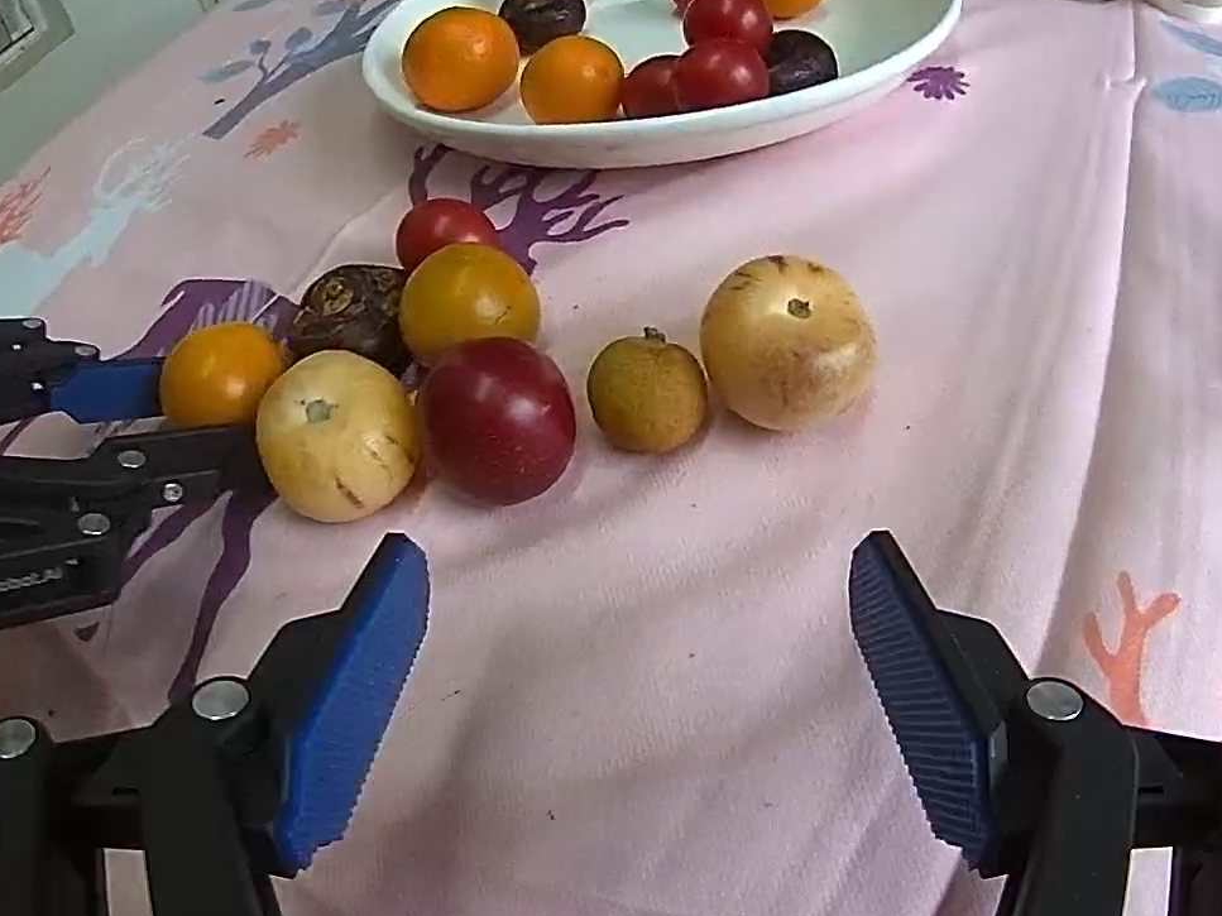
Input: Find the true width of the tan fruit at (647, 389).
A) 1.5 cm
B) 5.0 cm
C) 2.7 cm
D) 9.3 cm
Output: C
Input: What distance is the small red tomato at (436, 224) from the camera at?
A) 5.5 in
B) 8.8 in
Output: B
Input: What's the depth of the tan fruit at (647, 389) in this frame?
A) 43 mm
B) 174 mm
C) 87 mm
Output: B
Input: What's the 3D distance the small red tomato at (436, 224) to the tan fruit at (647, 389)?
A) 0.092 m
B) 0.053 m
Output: A
